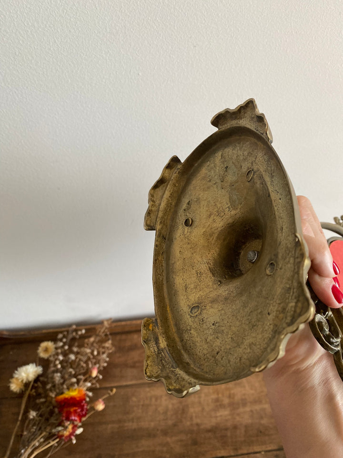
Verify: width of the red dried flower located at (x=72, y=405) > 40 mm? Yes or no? no
